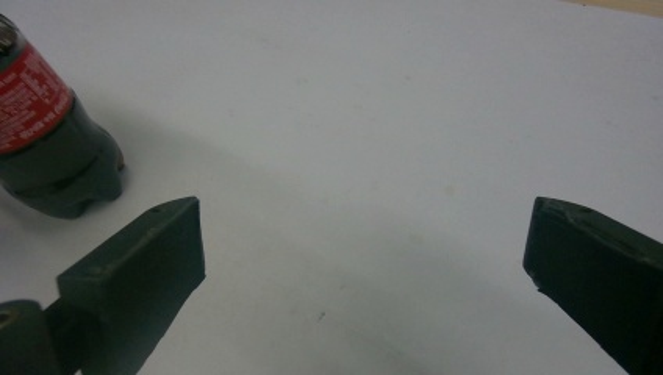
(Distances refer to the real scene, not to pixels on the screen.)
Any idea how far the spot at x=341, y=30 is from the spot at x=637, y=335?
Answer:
12.7 inches
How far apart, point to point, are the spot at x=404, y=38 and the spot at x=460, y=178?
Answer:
6.5 inches
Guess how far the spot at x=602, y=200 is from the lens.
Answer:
8.0 inches
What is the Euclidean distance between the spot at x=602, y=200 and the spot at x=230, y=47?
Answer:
12.5 inches
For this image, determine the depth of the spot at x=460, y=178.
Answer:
8.6 inches
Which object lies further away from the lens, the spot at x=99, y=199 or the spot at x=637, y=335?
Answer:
The spot at x=99, y=199
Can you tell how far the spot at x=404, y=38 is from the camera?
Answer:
12.4 inches
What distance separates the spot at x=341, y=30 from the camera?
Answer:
12.9 inches
